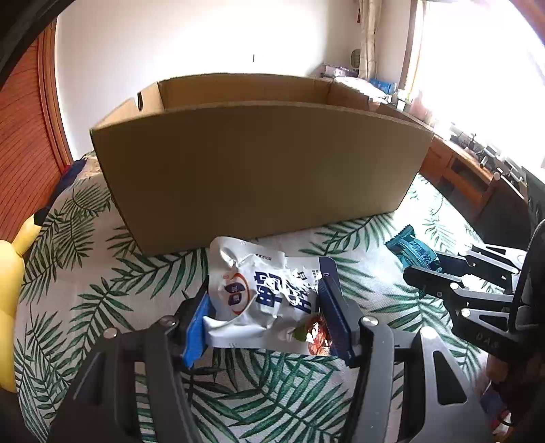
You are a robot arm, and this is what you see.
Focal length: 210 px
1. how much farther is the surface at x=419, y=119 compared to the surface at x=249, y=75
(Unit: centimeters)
84.4
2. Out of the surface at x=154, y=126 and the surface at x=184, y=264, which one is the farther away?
surface at x=184, y=264
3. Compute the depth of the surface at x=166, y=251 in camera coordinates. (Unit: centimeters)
16.5
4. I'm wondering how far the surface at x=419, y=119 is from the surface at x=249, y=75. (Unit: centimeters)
152.2
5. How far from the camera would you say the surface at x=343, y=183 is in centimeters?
17.0
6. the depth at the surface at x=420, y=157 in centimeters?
17.9
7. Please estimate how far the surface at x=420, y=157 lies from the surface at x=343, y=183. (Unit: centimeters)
11.1
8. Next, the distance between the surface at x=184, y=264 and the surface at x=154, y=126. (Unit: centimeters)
11.3
